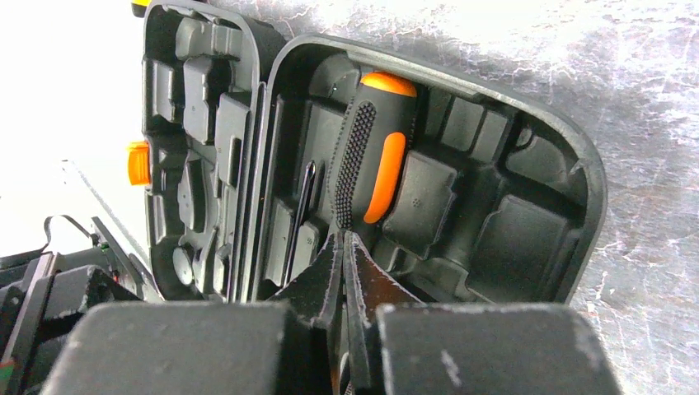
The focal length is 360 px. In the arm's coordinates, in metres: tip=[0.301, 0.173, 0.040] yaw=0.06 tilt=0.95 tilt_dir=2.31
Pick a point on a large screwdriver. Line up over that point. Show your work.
Large screwdriver: at (374, 137)
Going straight down, the gripper lands at: (391, 223)
Offset right in the picture ≈ 0.013 m, after correcting for the viewing angle (in raw pixels, the point is left of the landing spot)
Offset up in the picture ≈ 0.042 m
Picture right, in the arm's axes = (cos(yaw), sin(yaw)) = (cos(0.06), sin(0.06)) = (0.998, 0.060)
Picture up, in the arm's axes = (-sin(yaw), cos(yaw)) = (-0.060, 0.998)
Move = offset right · picture right + offset up · picture up = 0.013 · (0.998, 0.060) + 0.042 · (-0.060, 0.998) = (0.010, 0.043) m
New position = tip + move = (0.301, 0.173) + (0.010, 0.043) = (0.311, 0.216) m
Distance to move = √(0.010² + 0.043²) = 0.044 m
Already lined up (within 0.02 m)? 0.044 ≥ 0.02, so no
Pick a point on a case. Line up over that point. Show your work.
Case: at (484, 236)
Going straight down, the gripper lands at: (391, 223)
Offset right in the picture ≈ 0.054 m
Offset up in the picture ≈ 0.010 m, after correcting for the viewing angle (in raw pixels, the point is below the landing spot)
Picture right, in the arm's axes = (cos(yaw), sin(yaw)) = (cos(0.06), sin(0.06)) = (0.998, 0.060)
Picture up, in the arm's axes = (-sin(yaw), cos(yaw)) = (-0.060, 0.998)
Move = offset right · picture right + offset up · picture up = 0.054 · (0.998, 0.060) + 0.010 · (-0.060, 0.998) = (0.053, 0.013) m
New position = tip + move = (0.301, 0.173) + (0.053, 0.013) = (0.354, 0.186) m
Distance to move = √(0.053² + 0.013²) = 0.055 m
Already lined up (within 0.02 m)? 0.055 ≥ 0.02, so no
